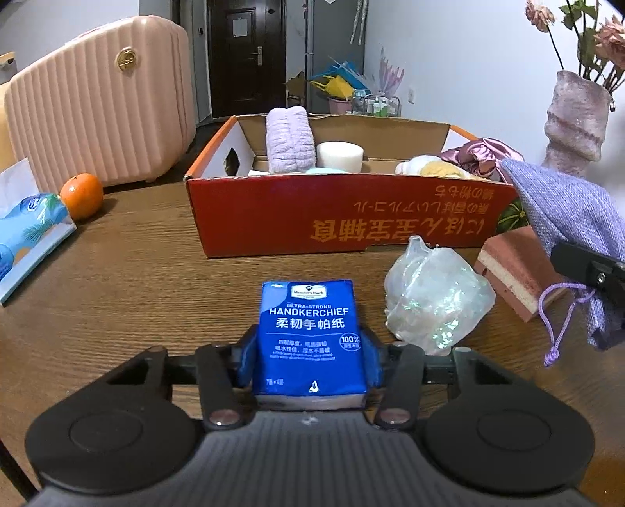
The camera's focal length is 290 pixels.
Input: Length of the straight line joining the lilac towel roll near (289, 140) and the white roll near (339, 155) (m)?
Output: 0.064 m
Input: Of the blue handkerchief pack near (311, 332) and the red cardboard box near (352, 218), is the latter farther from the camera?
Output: yes
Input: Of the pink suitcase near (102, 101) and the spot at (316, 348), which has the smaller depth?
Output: the spot at (316, 348)
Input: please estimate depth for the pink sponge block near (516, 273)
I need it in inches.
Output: 7.0 in
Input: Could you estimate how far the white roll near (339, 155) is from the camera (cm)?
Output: 34.0 cm
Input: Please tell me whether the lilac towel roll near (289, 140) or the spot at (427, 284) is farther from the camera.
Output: the lilac towel roll near (289, 140)
